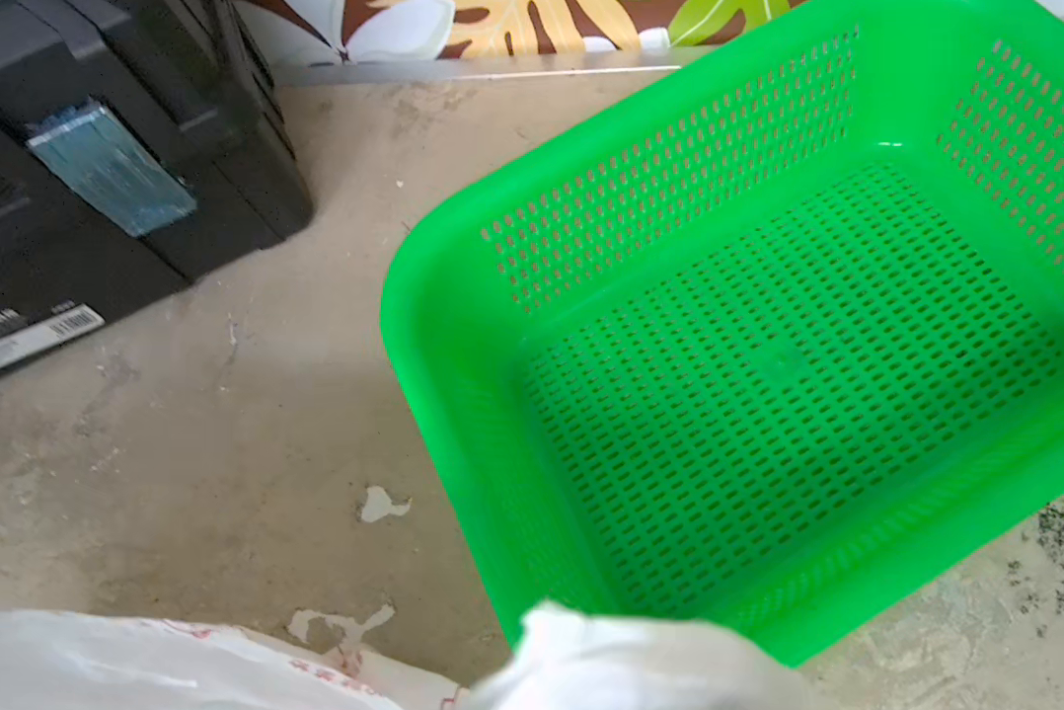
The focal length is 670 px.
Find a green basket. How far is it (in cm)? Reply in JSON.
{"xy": [819, 307], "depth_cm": 40.3}
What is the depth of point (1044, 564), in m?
0.34
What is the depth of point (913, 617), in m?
0.34
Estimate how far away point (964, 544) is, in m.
0.25
